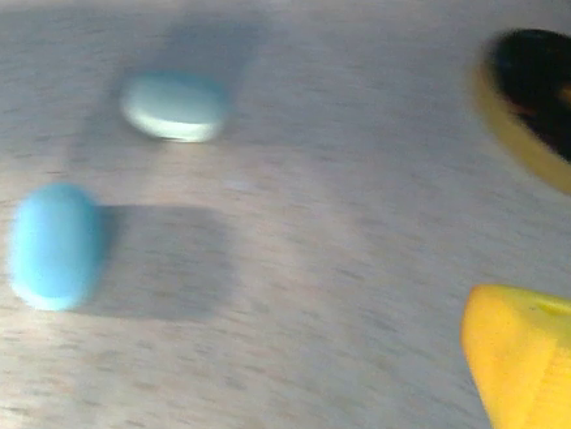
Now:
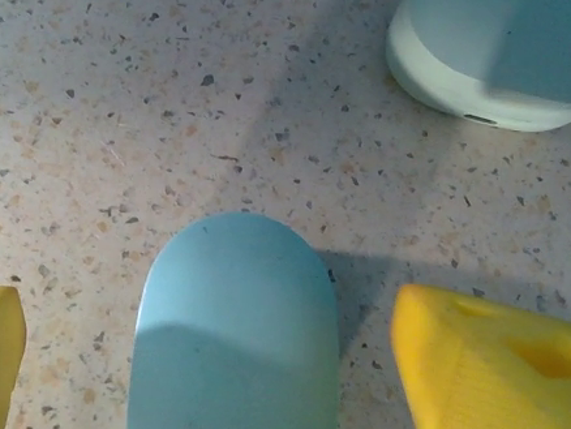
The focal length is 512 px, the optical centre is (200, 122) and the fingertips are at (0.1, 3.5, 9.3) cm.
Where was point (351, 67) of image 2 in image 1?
[114, 124]
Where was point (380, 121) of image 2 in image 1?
[130, 147]
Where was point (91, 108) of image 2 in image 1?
out of view
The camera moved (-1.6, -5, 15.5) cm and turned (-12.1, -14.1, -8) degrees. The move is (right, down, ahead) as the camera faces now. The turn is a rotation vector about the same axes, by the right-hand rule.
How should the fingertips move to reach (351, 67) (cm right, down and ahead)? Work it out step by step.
In image 1: (114, 124)
Lens distortion: small
Corrected for the turn = (114, 124) rotated by (12.1, 14.1, 8) degrees = (249, 11)
Parallax in x = 249 − 351 = -102 px
Pixels from centre = 249 − 200 = 49 px
Depth = (focal length × move right − pixels from centre × move ahead) / parallax = (512 × (-1.6) − 49 × 15.5) / (-102) = (-819.2 − 759.5) / (-102) = -1578.7 / (-102) = 15.5 cm
Right of the camera = (x − centre x) × depth / focal length = (351 − 200) × 15.5 / 512 = 4.6 cm
Down from the camera = (y − centre y) × depth / focal length = (67 − 122) × 15.5 / 512 = -1.7 cm
From the fingertips = (right, down, depth) − fingertips = (4.6, -1.7, 15.5) − (0.1, 3.5, 9.3) = (4.5, -5.2, 6.2) cm
If I closed now, would that point be between the fingertips? no
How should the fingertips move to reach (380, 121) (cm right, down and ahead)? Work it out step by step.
In image 1: (130, 147)
Lens distortion: small
Corrected for the turn = (130, 147) rotated by (12.1, 14.1, 8) degrees = (261, 37)
Parallax in x = 261 − 380 = -119 px
Pixels from centre = 261 − 200 = 61 px
Depth = (focal length × move right − pixels from centre × move ahead) / parallax = (512 × (-1.6) − 61 × 15.5) / (-119) = (-819.2 − 945.5) / (-119) = -1764.7 / (-119) = 14.8 cm
Right of the camera = (x − centre x) × depth / focal length = (380 − 200) × 14.8 / 512 = 5.2 cm
Down from the camera = (y − centre y) × depth / focal length = (121 − 122) × 14.8 / 512 = 0.0 cm
From the fingertips = (right, down, depth) − fingertips = (5.2, 0.0, 14.8) − (0.1, 3.5, 9.3) = (5.1, -3.5, 5.5) cm
If I closed now, would that point be between the fingertips? no
